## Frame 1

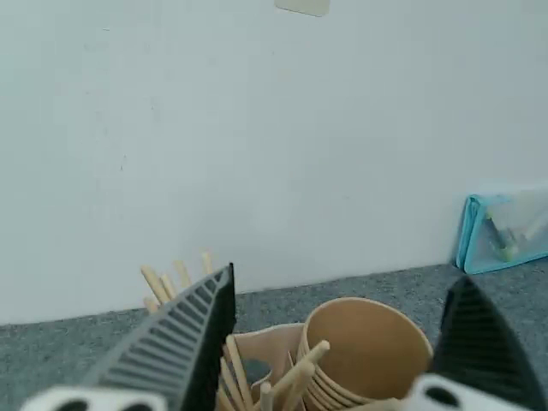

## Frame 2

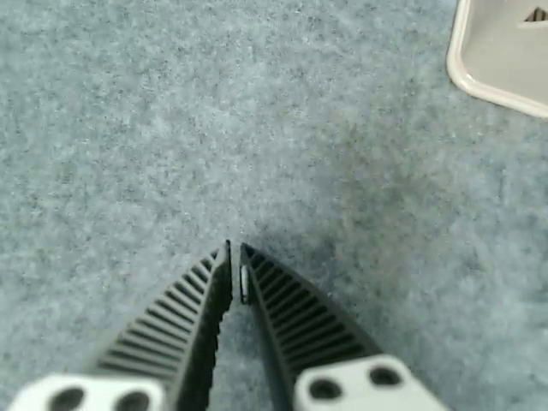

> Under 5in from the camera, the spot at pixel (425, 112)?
no
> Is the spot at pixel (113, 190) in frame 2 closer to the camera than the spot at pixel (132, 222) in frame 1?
yes
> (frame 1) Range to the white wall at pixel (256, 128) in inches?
~15.7in
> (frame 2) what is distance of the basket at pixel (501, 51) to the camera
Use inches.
~6.6in
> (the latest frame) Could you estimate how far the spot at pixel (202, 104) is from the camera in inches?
~6.2in
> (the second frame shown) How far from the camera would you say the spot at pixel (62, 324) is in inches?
~5.4in
